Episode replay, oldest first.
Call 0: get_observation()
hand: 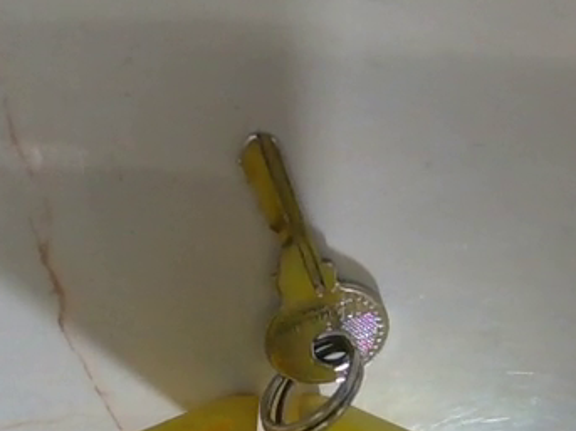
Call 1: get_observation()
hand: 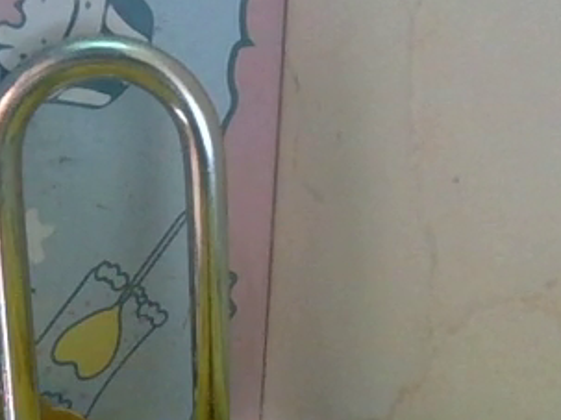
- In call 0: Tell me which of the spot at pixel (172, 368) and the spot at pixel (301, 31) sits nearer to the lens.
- The closer one is the spot at pixel (301, 31).
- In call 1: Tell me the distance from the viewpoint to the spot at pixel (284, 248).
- Estimated at 9.7cm.
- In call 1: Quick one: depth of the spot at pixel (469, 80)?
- That's 7.2cm.
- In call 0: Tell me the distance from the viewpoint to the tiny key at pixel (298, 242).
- Looks like 7.8cm.
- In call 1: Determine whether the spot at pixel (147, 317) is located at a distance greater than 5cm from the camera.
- Yep.
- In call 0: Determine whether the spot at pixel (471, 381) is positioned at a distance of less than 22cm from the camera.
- Yep.
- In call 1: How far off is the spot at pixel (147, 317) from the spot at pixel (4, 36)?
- It comes to 3.9cm.
